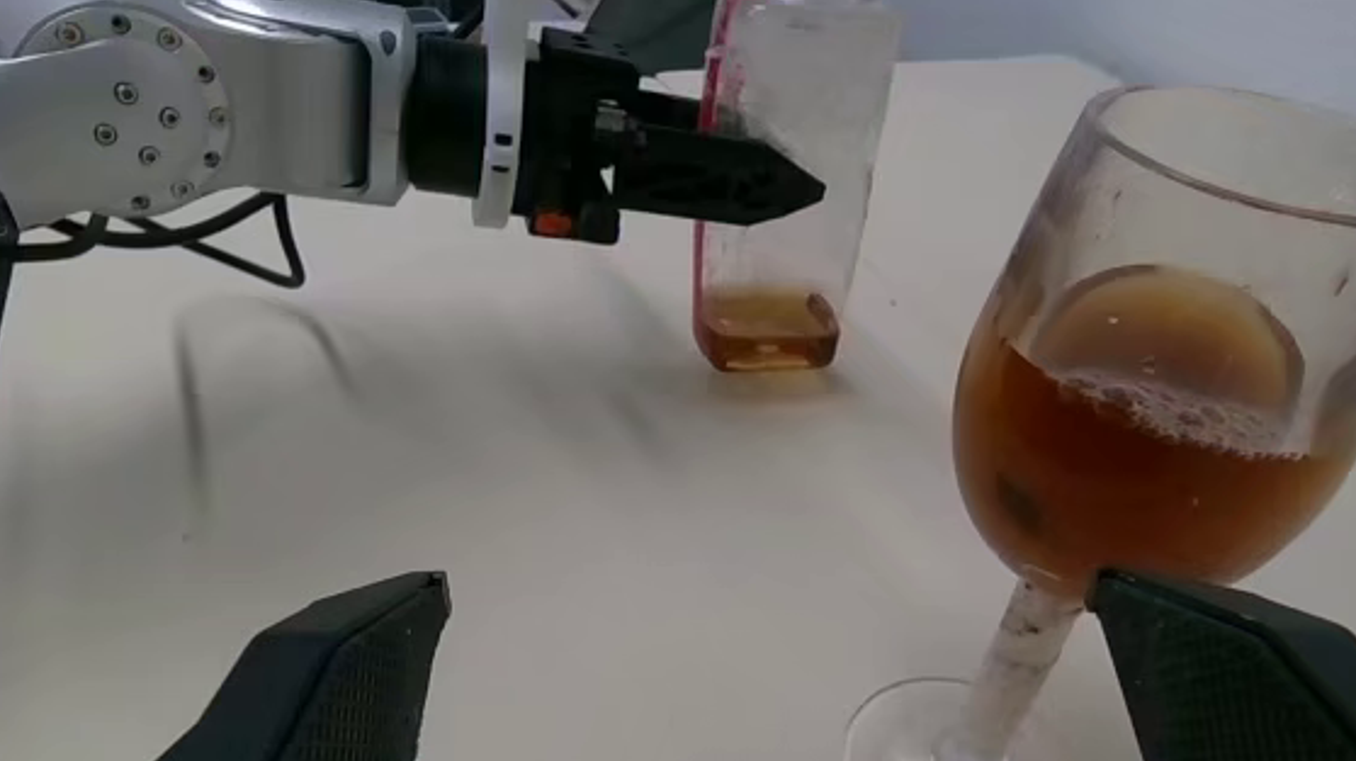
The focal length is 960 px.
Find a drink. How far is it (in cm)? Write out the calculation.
Pixel: (1121, 436)
Edge pixels: (955, 445), (1292, 413)
Span in pixels = sqrt((1292 - 955)^2 + (445 - 413)^2) = 339 px
Actual span: about 5.4 cm
Depth = focal length * actual span / span in pixels = 960 * 5.4 / 339 = 15.3 cm
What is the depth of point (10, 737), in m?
0.23
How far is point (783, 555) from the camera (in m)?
0.30
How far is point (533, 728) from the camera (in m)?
0.25
